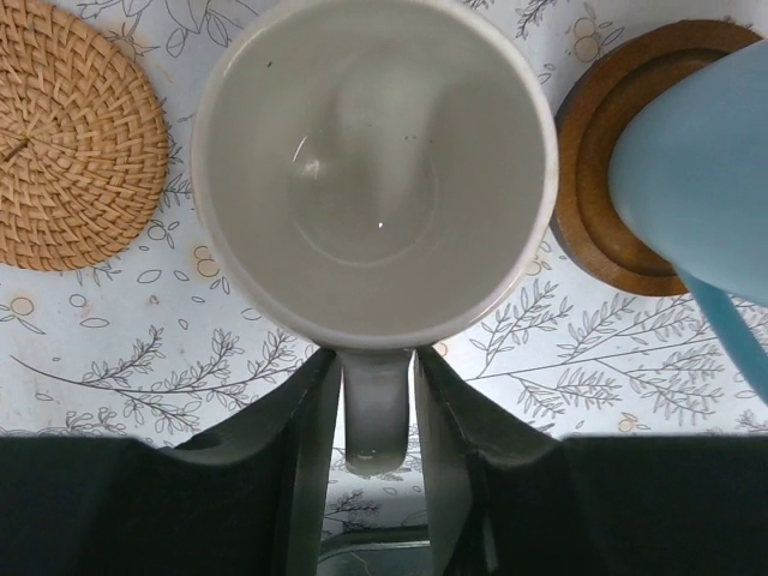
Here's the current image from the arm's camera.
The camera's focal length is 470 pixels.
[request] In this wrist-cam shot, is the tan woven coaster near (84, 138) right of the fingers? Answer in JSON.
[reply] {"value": false}
